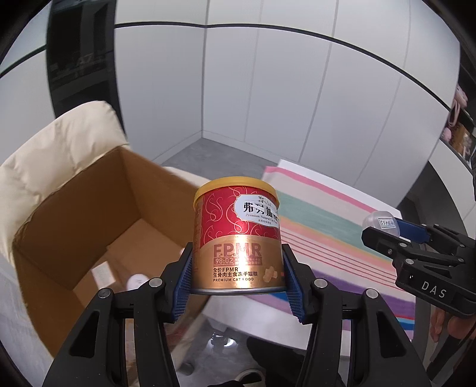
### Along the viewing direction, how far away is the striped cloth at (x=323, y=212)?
46.7 cm

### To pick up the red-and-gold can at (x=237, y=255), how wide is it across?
4.8 cm

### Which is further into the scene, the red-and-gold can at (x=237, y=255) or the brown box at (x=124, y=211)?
The brown box

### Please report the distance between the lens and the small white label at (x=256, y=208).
9.6 cm

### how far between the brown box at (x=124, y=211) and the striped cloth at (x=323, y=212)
51.3 cm

